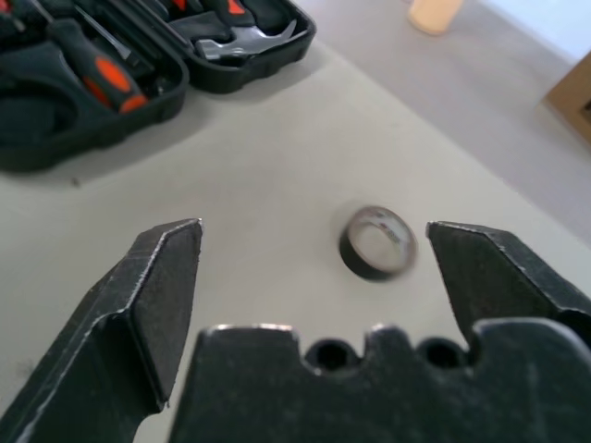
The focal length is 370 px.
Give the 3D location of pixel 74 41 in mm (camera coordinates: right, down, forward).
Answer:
(-153, -125, 247)

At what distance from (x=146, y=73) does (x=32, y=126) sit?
84mm

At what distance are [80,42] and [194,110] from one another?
8.8 centimetres

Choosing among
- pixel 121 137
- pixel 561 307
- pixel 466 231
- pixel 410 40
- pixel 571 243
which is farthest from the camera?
pixel 410 40

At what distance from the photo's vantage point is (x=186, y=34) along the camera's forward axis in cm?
29.0

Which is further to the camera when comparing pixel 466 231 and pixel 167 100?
pixel 167 100

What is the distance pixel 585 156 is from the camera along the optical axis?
413 millimetres

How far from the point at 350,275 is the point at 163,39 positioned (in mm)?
222

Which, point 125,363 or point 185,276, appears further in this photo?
point 185,276

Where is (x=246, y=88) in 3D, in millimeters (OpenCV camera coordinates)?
(-41, -110, 301)

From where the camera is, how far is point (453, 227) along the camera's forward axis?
0.092 meters

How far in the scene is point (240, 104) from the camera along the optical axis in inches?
11.33

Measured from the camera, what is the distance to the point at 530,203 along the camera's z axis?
1.095ft

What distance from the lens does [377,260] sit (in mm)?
240

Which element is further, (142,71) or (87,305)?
(142,71)

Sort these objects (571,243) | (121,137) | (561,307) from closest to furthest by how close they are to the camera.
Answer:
(561,307), (121,137), (571,243)

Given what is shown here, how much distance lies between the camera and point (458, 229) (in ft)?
0.293

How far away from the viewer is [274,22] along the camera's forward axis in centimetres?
33.3

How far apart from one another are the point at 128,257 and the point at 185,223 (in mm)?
22

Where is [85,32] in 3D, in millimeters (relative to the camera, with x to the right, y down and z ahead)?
(-153, -138, 262)

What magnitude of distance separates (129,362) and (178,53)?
0.863 feet

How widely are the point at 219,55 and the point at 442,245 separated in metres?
0.258

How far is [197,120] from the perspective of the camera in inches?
10.44
